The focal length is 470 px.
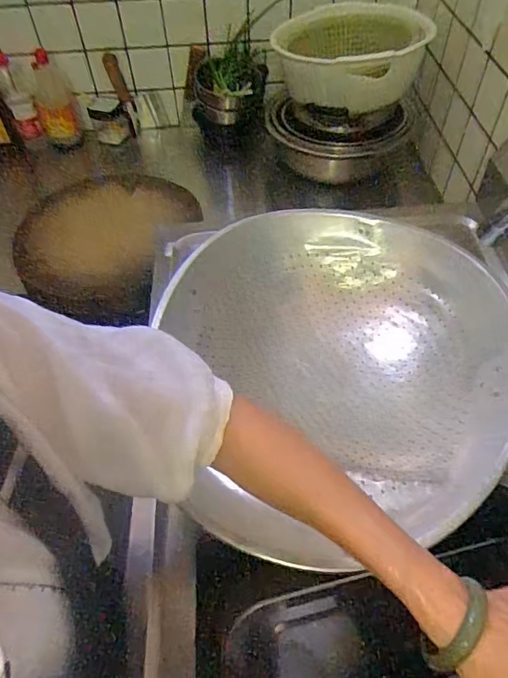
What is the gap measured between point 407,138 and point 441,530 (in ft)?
2.864

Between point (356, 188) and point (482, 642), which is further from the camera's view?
point (356, 188)

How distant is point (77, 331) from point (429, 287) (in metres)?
0.600

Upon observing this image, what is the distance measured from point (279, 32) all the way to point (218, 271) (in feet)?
1.972

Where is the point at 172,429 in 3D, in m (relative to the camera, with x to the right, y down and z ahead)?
(-0.057, 0.063, 0.331)

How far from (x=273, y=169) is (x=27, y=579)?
43.16 inches

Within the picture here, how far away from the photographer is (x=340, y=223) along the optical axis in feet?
2.603

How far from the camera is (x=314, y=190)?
3.828ft

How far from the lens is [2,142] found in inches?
51.11

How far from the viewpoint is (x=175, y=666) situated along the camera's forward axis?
18.11 inches

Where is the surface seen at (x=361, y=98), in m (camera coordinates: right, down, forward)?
(0.230, -0.512, 1.011)

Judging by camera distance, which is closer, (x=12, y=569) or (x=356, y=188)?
(x=12, y=569)

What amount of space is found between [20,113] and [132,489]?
1.224m

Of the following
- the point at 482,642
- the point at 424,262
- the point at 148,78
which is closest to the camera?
the point at 482,642

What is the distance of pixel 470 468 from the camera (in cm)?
52.7

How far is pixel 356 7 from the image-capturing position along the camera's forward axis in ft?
3.504

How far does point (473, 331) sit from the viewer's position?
0.689 m

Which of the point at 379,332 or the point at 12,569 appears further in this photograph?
the point at 379,332

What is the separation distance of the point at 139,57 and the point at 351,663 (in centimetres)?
136.7

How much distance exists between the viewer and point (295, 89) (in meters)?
1.092

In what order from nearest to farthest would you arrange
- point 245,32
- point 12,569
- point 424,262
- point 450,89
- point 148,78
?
point 12,569 < point 424,262 < point 450,89 < point 245,32 < point 148,78

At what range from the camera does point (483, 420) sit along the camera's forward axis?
57.7cm

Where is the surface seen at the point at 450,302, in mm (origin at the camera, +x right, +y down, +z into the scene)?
(302, -55, 731)
